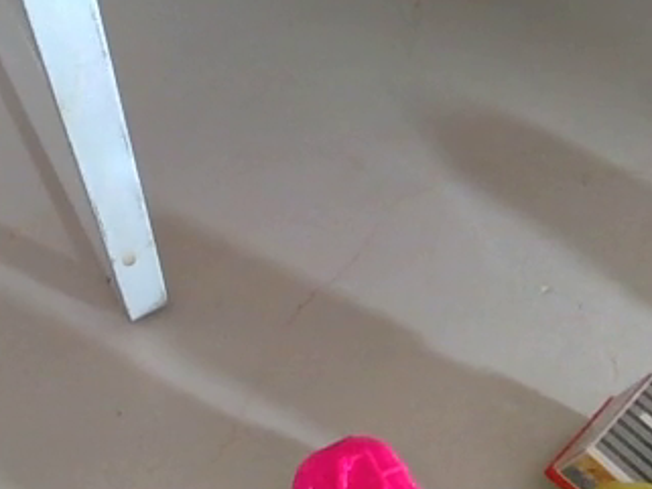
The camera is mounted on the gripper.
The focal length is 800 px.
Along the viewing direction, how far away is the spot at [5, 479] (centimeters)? 19.4 cm
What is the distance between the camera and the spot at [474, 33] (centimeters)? 28.3 cm
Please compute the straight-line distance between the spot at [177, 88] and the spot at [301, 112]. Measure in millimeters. 42 mm
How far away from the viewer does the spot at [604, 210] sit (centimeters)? 25.1 cm
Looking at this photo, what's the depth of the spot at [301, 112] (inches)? 10.2 in
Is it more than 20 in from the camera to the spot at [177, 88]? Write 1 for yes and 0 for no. 0
